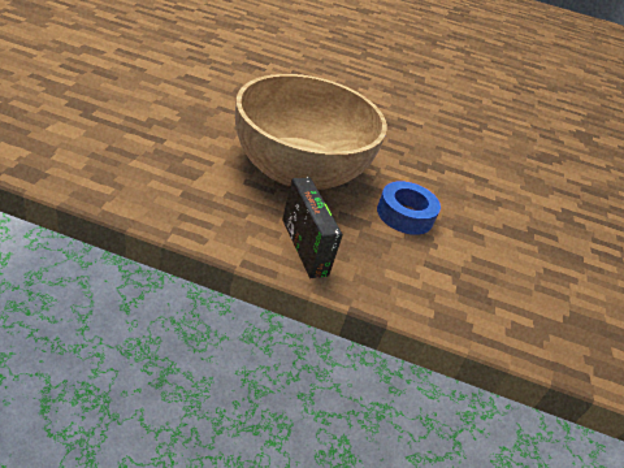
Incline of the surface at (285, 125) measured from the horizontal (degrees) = 48
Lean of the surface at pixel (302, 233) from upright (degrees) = 0
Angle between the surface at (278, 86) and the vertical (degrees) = 4
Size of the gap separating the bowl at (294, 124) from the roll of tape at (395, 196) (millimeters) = 24
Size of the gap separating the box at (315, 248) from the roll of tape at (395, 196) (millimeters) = 77
